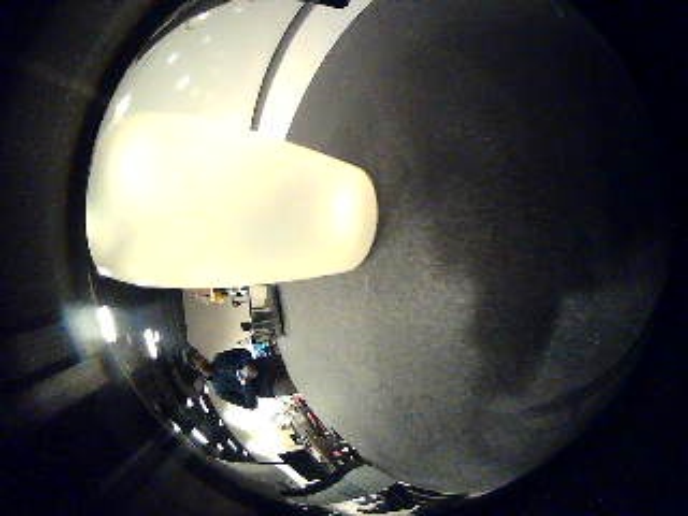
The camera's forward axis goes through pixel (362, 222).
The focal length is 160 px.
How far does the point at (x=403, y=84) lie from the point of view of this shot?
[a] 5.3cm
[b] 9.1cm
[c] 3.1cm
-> [b]
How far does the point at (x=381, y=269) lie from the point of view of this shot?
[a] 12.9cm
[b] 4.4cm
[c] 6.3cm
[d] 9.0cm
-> [d]
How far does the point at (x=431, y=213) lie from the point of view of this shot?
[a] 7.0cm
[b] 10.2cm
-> [a]
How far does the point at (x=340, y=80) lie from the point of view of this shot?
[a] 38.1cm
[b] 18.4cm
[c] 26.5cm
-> [b]
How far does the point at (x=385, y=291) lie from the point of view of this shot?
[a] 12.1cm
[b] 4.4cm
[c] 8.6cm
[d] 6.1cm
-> [c]
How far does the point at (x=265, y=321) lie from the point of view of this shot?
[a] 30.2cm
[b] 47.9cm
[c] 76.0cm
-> [a]
